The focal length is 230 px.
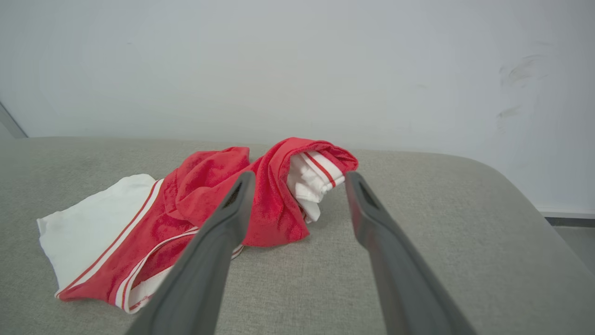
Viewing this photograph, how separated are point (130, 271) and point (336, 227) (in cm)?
21.1

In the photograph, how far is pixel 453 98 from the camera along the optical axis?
0.49m

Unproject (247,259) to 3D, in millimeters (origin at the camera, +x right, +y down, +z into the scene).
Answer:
(-49, 96, 229)

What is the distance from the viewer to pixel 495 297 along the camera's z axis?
204 mm

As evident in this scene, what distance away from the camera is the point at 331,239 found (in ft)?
0.82

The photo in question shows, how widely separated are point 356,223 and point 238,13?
496mm

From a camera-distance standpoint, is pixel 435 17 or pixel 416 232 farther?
pixel 435 17

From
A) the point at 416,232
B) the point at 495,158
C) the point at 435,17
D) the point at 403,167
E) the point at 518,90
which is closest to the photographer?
the point at 416,232

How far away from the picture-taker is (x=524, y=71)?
1.453 ft

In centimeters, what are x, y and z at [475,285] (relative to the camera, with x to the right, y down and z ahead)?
(17.3, 11.6, 21.2)

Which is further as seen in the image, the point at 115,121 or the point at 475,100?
the point at 115,121

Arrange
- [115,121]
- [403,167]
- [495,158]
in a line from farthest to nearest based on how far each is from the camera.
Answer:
[115,121] → [495,158] → [403,167]

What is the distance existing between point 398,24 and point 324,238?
419 millimetres

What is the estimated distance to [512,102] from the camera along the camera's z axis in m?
0.48

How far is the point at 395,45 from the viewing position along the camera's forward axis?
44.4cm

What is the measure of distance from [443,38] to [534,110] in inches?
11.18

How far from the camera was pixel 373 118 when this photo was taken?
53.6cm

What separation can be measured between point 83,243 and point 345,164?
29.5cm

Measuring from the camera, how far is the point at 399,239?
7.3 cm

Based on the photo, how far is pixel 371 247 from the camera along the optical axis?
0.08m

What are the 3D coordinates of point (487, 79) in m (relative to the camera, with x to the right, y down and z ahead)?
(0.399, -0.178, 0.459)

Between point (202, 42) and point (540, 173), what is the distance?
89.7cm

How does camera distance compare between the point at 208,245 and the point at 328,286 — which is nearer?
the point at 208,245
